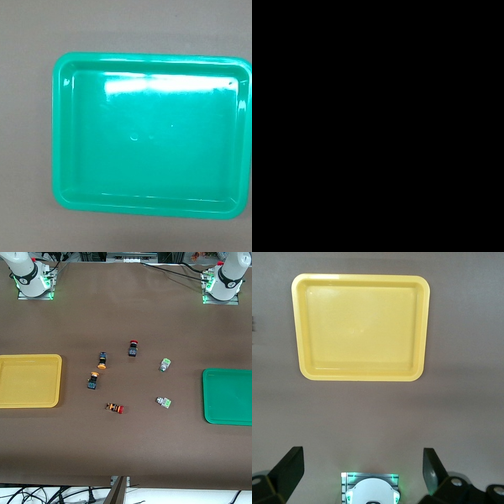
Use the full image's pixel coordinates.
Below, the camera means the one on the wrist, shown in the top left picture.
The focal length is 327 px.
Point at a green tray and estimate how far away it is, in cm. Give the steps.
Position in the image: (154, 135)
Endpoints: (148, 214), (155, 55)
Size in pixels = √((155 - 148)² + (214 - 55)²) = 159 px
Real size ≈ 25.9 cm
Depth = focal length · real size / size in pixels = 327 · 25.9 / 159 = 53.3 cm
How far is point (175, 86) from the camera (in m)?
0.545
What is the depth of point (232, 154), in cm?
54.9
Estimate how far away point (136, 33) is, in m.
0.538
